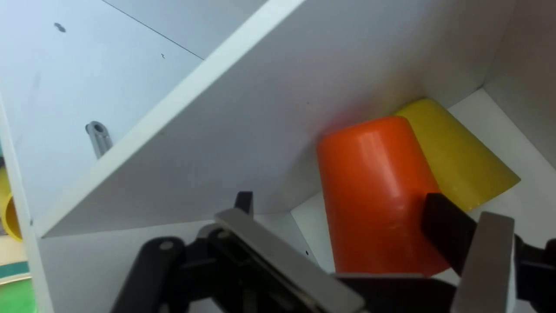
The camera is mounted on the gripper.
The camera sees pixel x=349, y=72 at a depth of 15 centimeters.
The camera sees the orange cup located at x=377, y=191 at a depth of 17 centimeters.
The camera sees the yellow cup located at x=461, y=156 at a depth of 21 centimeters.
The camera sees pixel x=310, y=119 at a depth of 18 centimeters.
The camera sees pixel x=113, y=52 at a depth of 28 centimeters.
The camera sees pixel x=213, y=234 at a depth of 11 centimeters.
